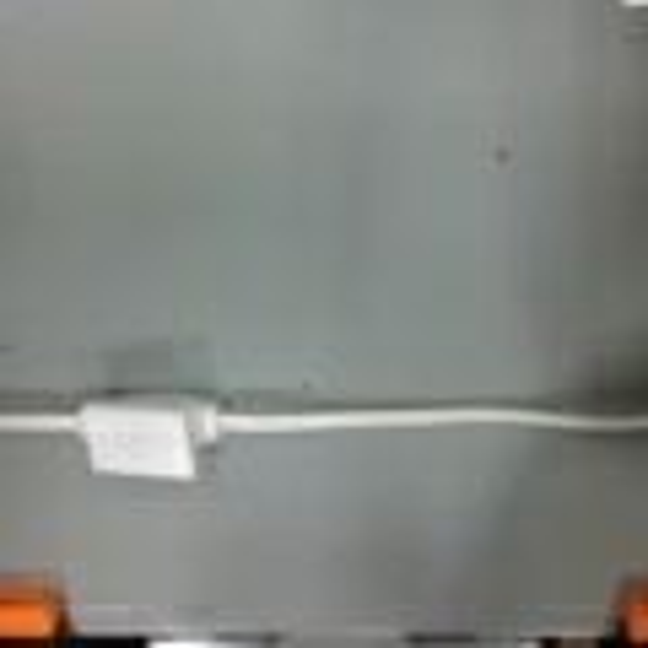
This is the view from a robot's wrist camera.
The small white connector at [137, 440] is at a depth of 32.8 centimeters.
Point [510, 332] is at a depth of 33.0 centimeters.
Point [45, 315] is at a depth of 33.3 centimeters.
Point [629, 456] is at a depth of 35.2 centimeters.
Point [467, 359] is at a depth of 33.5 centimeters.
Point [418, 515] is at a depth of 36.4 centimeters.
